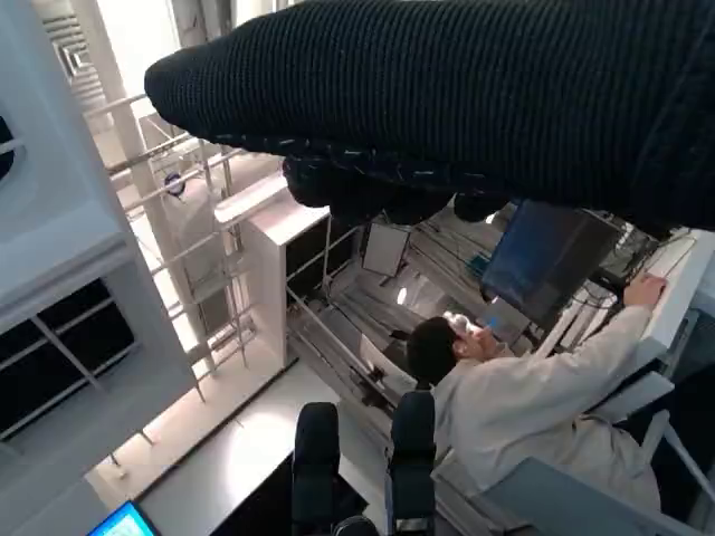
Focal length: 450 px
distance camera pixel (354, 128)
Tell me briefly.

Depth: 0.07 m.

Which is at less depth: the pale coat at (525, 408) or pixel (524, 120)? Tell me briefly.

Looks like pixel (524, 120).

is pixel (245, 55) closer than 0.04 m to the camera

No

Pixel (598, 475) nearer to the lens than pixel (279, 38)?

No

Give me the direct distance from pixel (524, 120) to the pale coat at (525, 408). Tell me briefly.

Roughly 1.01 m.

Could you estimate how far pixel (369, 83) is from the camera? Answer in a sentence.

That's 0.07 m.

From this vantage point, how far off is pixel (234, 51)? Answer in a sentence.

I'd say 0.08 m.

